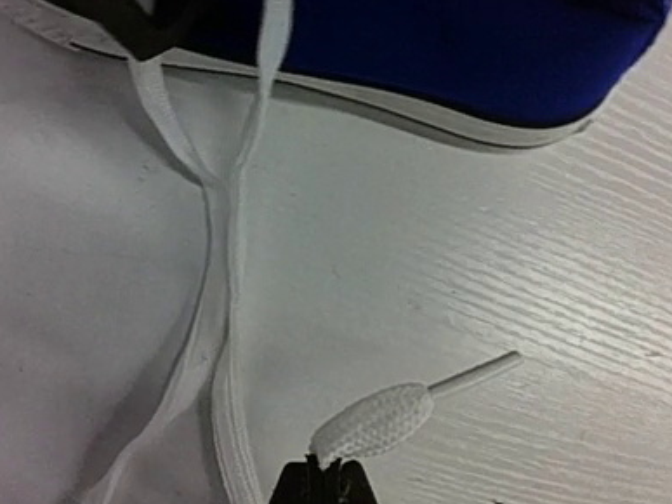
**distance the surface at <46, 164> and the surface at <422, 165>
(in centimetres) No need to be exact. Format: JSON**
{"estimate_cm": 12}

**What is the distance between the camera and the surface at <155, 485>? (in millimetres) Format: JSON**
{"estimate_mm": 170}

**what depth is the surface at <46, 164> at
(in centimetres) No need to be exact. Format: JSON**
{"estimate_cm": 18}

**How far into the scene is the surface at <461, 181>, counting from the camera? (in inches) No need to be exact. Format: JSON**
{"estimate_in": 7}

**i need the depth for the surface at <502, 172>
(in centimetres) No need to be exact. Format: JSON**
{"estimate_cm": 18}

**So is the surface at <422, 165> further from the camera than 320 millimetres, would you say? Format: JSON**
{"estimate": false}

